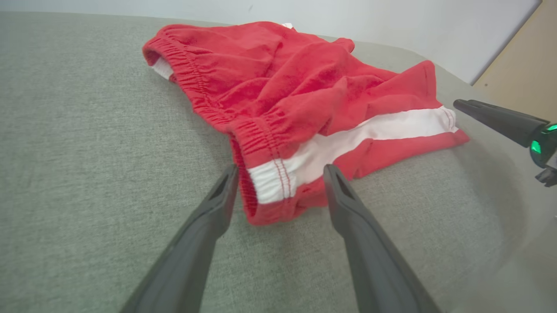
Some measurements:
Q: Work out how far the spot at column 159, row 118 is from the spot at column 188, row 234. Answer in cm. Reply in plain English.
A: The distance from the spot at column 159, row 118 to the spot at column 188, row 234 is 12.7 centimetres.
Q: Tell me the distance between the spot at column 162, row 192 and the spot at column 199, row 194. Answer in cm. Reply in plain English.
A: The spot at column 162, row 192 and the spot at column 199, row 194 are 2.2 centimetres apart.
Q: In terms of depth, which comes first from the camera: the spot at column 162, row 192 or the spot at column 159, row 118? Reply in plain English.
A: Between the spot at column 162, row 192 and the spot at column 159, row 118, the one that comes first in depth is the spot at column 162, row 192.
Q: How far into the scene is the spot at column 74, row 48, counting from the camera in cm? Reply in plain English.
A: The spot at column 74, row 48 appears at a camera distance of 19.7 centimetres.
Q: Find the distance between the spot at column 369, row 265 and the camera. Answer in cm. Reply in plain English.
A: The depth at the spot at column 369, row 265 is 6.3 centimetres.
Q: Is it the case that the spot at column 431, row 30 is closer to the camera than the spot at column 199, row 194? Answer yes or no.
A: No
